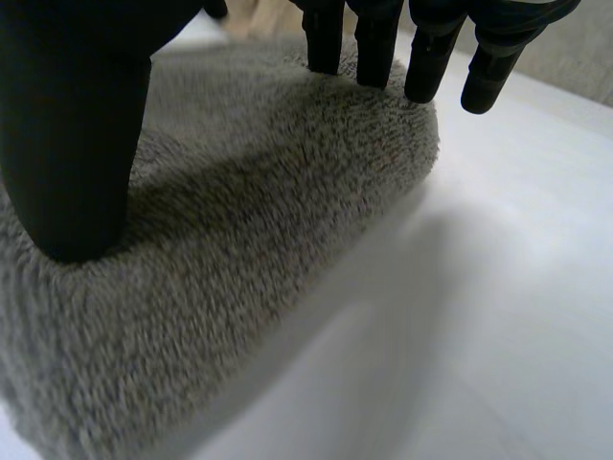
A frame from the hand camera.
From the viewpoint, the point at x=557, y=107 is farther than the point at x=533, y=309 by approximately 27.6 centimetres.
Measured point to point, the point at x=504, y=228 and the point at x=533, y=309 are 5.9 centimetres apart.
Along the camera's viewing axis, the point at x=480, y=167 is 26.7 centimetres out.
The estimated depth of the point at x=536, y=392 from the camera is 13.4 centimetres.
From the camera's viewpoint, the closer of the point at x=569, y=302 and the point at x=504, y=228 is the point at x=569, y=302.
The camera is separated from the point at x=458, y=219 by 21.0 centimetres.
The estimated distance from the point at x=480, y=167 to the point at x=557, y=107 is 26.3 centimetres.
